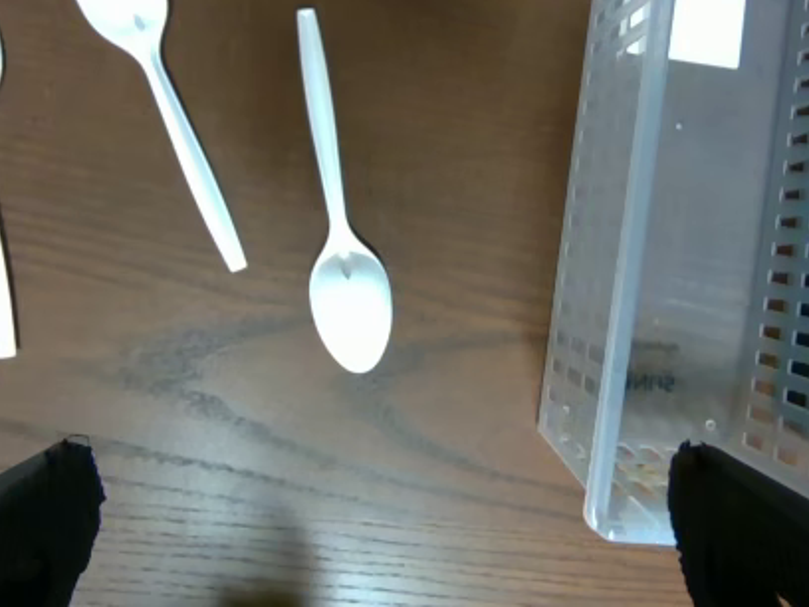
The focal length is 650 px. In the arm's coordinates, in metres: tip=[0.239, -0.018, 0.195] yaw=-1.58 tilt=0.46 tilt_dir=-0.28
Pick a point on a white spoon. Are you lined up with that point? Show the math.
White spoon: pixel (347, 276)
Spot straight below the gripper: (317, 318)
Offset right in the image ≈ 0.014 m
Offset up in the image ≈ 0.020 m
Image right, in the arm's axes = (cos(yaw), sin(yaw)) = (cos(-1.58), sin(-1.58)) = (-0.009, -1.000)
Image up, in the arm's axes = (-sin(yaw), cos(yaw)) = (1.000, -0.009)
Move = offset right * image right + offset up * image up = 0.014 * (-0.009, -1.000) + 0.020 * (1.000, -0.009) = (0.020, -0.014) m
New position = tip + move = (0.239, -0.018) + (0.020, -0.014) = (0.259, -0.032) m
Length of the move = sqrt(0.020^2 + (-0.014)^2) = 0.024 m
Lined up (within 0.02 m)? 0.024 >= 0.02, so no
